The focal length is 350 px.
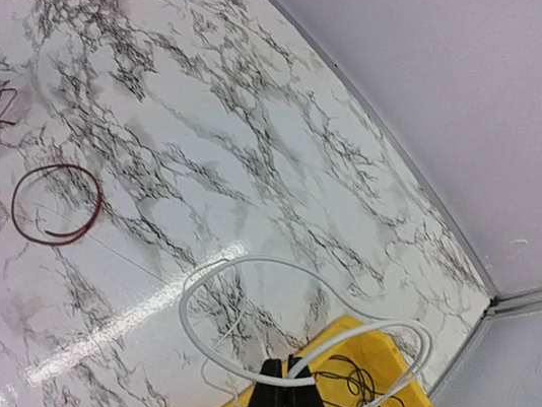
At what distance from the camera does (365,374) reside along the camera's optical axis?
0.386 metres

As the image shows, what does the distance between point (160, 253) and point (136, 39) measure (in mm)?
330

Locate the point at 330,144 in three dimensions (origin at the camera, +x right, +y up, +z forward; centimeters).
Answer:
(8.8, 8.7, 50.8)

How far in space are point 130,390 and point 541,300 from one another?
612mm

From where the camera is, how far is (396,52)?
0.491m

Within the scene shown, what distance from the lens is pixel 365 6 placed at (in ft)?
1.598

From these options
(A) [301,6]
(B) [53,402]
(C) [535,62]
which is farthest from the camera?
(A) [301,6]

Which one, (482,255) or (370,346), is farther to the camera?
(482,255)

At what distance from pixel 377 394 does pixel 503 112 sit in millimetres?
414

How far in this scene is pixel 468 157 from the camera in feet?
1.583

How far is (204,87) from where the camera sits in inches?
18.67

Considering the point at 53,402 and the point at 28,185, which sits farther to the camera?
the point at 28,185

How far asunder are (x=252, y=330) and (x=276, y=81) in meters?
0.363

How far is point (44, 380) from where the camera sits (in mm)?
280

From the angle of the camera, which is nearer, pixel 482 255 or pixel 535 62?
pixel 535 62

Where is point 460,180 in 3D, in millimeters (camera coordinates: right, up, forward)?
(307, 37, 512)

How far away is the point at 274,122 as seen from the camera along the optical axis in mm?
491

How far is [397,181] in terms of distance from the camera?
0.529 metres

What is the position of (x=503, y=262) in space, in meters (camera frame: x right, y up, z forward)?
(0.400, -0.104, 0.507)

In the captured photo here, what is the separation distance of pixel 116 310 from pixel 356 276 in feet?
0.973

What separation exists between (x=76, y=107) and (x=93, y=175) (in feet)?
0.345

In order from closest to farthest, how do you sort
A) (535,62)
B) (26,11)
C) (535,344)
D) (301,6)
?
(535,62) → (535,344) → (26,11) → (301,6)

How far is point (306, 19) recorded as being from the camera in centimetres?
59.3
